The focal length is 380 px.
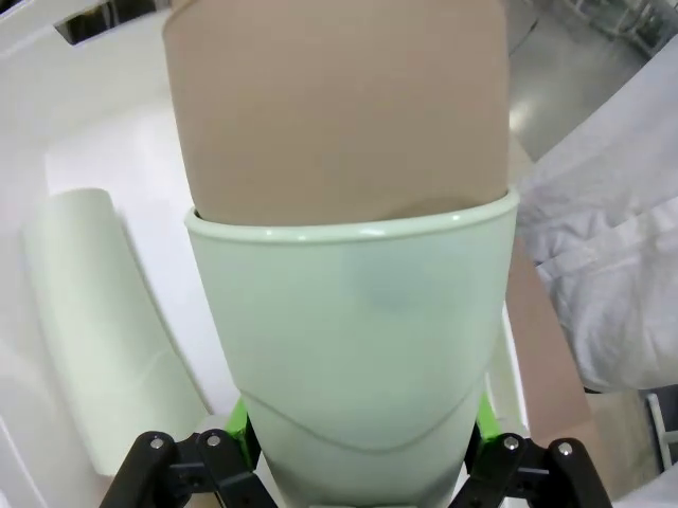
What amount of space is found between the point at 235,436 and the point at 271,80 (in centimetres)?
9.0

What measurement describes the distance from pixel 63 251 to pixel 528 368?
45.9 centimetres

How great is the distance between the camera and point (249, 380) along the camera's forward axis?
76mm

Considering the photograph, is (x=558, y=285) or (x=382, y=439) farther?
(x=558, y=285)

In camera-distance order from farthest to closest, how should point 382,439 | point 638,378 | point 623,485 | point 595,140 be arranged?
point 623,485, point 595,140, point 638,378, point 382,439

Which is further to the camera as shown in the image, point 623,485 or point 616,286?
point 623,485

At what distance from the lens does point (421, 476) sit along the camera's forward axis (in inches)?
3.27

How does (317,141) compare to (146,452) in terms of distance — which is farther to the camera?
(146,452)

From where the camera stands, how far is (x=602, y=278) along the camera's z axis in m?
0.440

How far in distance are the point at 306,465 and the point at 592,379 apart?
554 millimetres

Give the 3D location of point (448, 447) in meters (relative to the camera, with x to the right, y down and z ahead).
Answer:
(0.027, 0.044, 0.083)

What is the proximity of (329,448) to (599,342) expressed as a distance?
0.520m

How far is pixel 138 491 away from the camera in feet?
0.220

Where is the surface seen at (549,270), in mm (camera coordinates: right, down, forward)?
(325, 6, 526)

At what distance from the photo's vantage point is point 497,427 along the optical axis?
97 millimetres

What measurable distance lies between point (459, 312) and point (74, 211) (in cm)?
22.1

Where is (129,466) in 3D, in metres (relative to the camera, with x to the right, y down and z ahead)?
(-0.052, 0.049, 0.074)

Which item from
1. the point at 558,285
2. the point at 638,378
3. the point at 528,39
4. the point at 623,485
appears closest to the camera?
the point at 638,378

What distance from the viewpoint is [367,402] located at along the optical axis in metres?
0.068

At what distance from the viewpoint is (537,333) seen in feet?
1.374

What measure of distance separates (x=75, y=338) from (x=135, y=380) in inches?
1.65

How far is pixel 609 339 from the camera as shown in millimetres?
422

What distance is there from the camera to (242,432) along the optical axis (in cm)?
9.9
